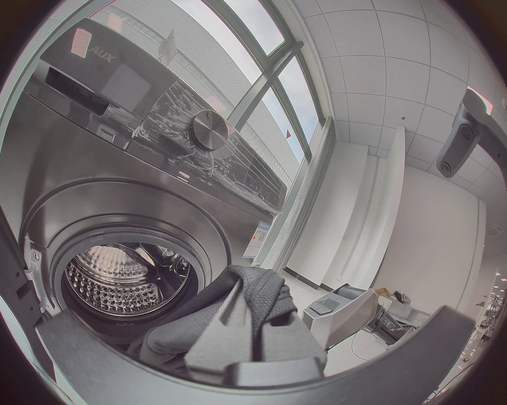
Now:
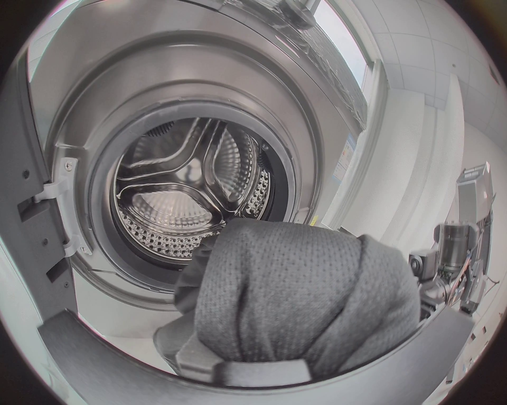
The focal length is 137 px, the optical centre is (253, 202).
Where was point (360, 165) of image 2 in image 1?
[302, 212]
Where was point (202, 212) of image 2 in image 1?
[138, 267]
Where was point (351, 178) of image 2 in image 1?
[293, 224]
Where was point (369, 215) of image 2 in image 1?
[311, 256]
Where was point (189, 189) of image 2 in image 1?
[126, 246]
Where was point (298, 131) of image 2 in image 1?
[203, 235]
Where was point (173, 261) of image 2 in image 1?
[112, 315]
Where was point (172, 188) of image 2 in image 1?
[111, 244]
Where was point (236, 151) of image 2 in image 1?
hidden
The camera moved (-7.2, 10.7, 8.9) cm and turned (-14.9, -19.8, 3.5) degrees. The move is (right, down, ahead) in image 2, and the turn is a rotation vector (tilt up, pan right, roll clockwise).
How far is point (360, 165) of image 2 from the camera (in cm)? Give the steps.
In image 1: (302, 212)
Lens distortion: too large to triangulate
Depth by eye ≈ 149.7 cm
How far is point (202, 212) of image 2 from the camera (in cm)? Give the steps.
In image 1: (138, 267)
Lens distortion: too large to triangulate
Depth by eye ≈ 50.3 cm
